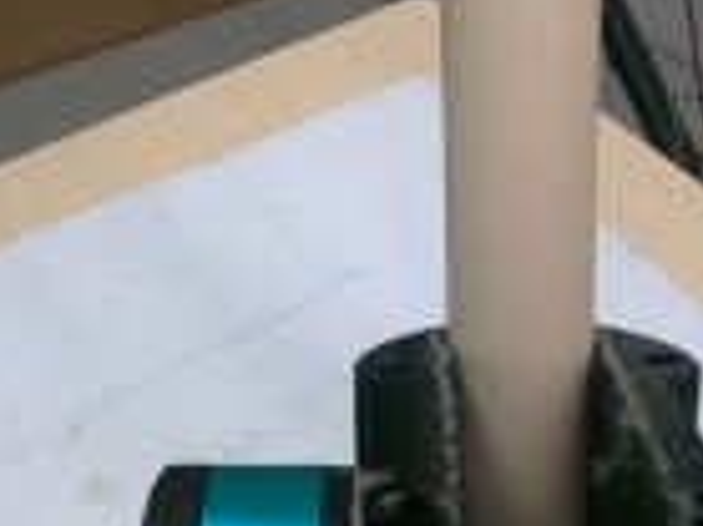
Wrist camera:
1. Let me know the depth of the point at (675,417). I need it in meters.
Looks like 0.087 m.
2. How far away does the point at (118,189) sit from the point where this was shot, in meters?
About 0.625 m.
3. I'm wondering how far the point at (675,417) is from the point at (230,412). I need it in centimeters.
Roughly 39.7 cm.
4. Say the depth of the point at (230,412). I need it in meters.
I'd say 0.473 m.
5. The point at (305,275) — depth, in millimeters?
531 mm.
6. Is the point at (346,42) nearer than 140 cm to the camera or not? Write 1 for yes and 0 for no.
1
